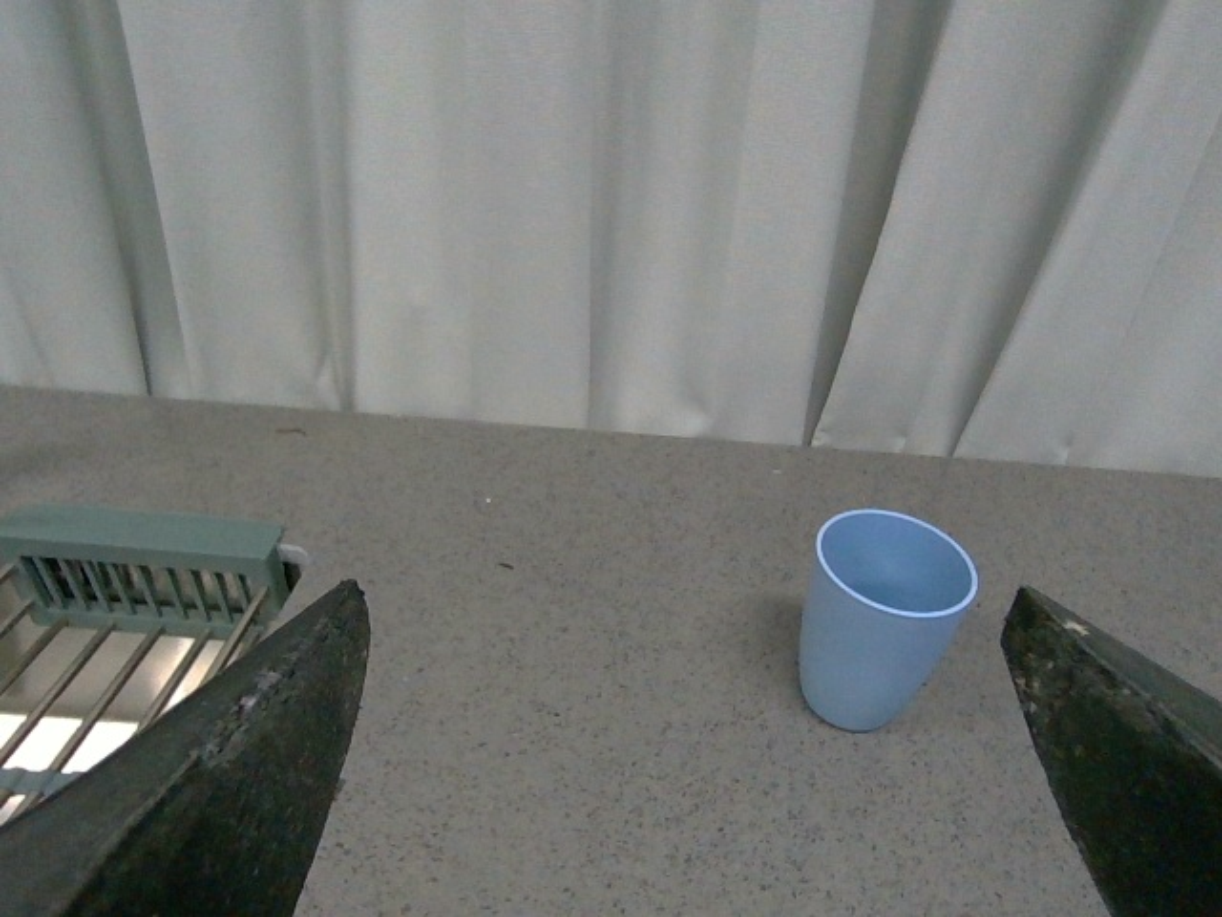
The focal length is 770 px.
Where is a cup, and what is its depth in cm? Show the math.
Location: (892, 583)
Edges: (866, 731), (905, 517)
Apparent span = sqrt((905 - 866)^2 + (731 - 517)^2) = 218 px
Real span: about 11.7 cm
Depth = focal length * real span / apparent span = 770 * 11.7 / 218 = 41.3 cm
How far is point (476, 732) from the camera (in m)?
0.40
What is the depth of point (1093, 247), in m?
0.55
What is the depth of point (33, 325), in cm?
63.4
